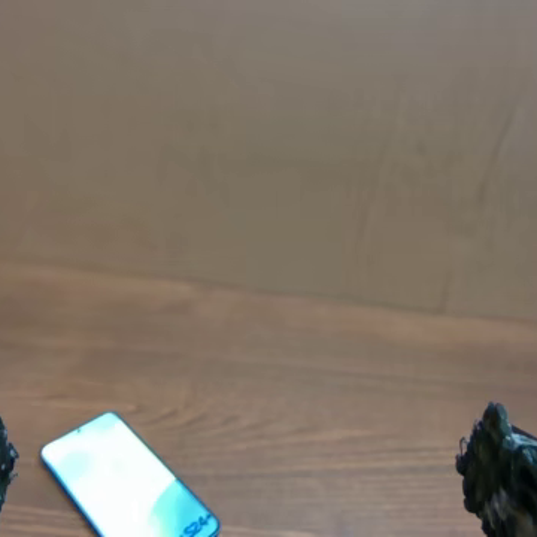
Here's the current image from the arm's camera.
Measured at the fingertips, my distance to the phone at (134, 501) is 33.5 cm.
